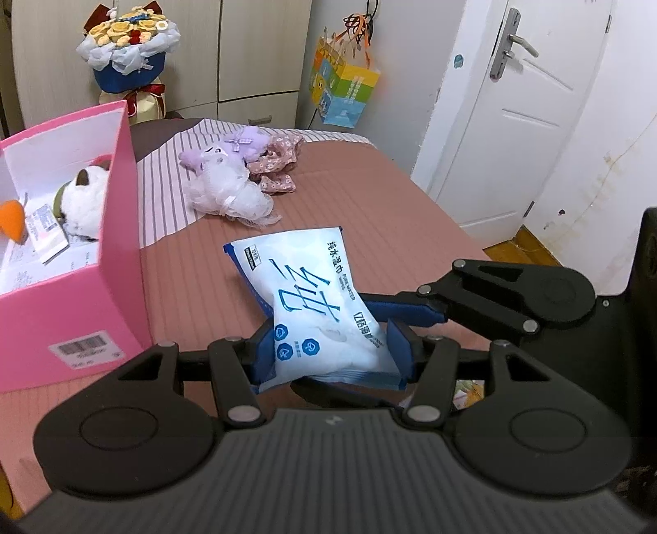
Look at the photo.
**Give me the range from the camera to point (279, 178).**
Close to 35.7cm.

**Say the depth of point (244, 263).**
18.7cm from the camera.

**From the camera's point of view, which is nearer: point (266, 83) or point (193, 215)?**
Going with point (193, 215).

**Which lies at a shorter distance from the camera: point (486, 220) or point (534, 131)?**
Pretty sure it's point (534, 131).

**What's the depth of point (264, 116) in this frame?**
Maybe 111.4cm.

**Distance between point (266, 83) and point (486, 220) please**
roughly 105.4cm

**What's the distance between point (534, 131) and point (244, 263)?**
That's roughly 117.1cm.

